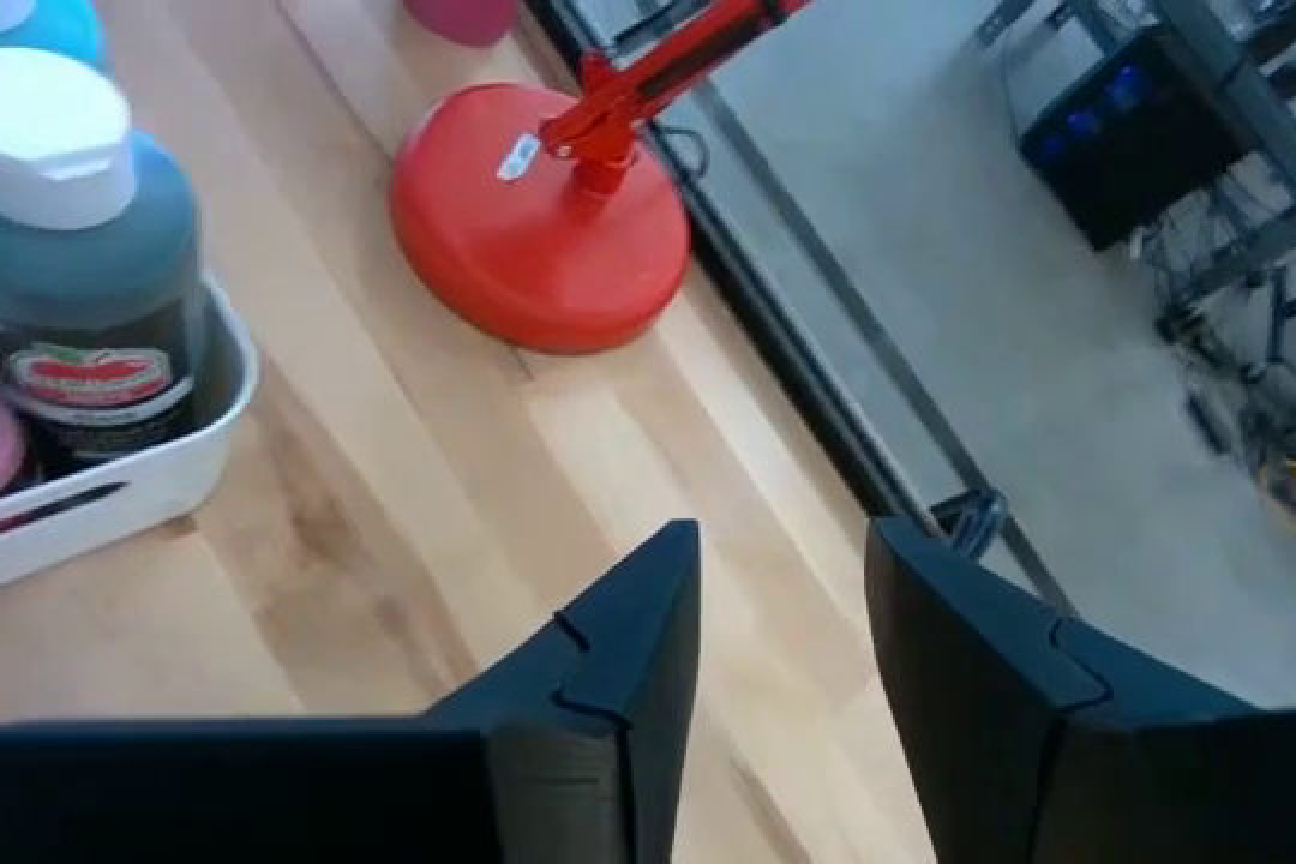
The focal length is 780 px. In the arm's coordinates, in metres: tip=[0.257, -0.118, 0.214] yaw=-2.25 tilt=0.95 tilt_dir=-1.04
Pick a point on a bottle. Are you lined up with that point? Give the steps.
Bottle: at (82, 267)
Going straight down, the gripper lands at: (482, 739)
Error right in the picture ≈ -0.121 m
Error up in the picture ≈ 0.070 m
Picture right, in the arm's axes = (cos(yaw), sin(yaw)) = (cos(-2.25), sin(-2.25)) = (-0.628, -0.778)
Picture up, in the arm's axes = (-sin(yaw), cos(yaw)) = (0.778, -0.628)
Move = error right · picture right + error up · picture up = -0.121 · (-0.628, -0.778) + 0.070 · (0.778, -0.628) = (0.130, 0.050) m
Target = tip + move = (0.257, -0.118) + (0.130, 0.050) = (0.387, -0.068) m
Length of the move = √(0.130² + 0.050²) = 0.139 m
Lined up (within 0.02 m)? 0.139 ≥ 0.02, so no
